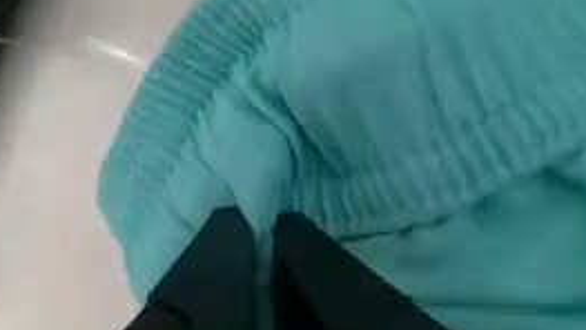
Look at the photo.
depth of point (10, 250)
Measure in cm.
32.0 cm
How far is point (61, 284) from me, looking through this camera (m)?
0.309 m
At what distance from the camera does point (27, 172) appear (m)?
0.319 m
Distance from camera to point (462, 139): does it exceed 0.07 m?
yes
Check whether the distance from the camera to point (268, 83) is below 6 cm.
no
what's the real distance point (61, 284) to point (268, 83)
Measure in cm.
21.3 cm
